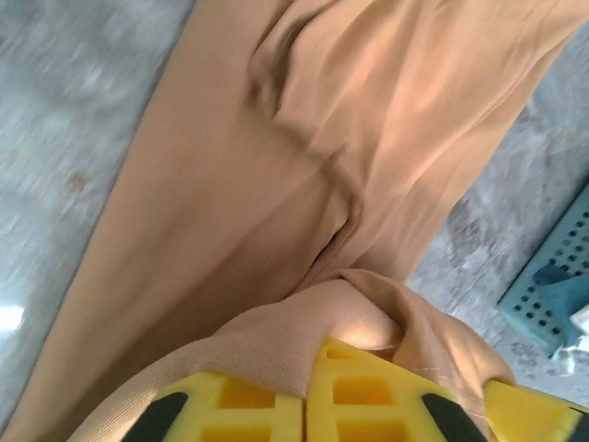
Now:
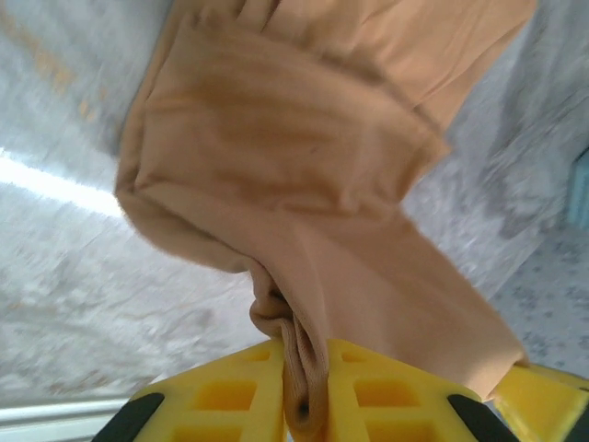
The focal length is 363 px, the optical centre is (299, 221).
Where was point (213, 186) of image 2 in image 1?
out of view
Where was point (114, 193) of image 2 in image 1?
out of view
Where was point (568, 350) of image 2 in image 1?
out of view
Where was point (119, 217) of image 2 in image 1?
out of view
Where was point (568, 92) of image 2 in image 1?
[452, 292]
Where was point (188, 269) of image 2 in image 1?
out of view
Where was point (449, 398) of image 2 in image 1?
on the gripper
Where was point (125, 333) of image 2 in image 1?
out of view
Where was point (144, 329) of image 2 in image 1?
out of view
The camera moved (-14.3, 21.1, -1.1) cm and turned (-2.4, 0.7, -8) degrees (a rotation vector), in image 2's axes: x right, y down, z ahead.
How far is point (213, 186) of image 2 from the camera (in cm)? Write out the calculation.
Same point in image 1: out of view, so can't triangulate
Depth ≈ 17.1 cm
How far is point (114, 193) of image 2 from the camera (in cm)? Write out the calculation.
Same point in image 1: out of view, so can't triangulate
Depth ≈ 17.0 cm
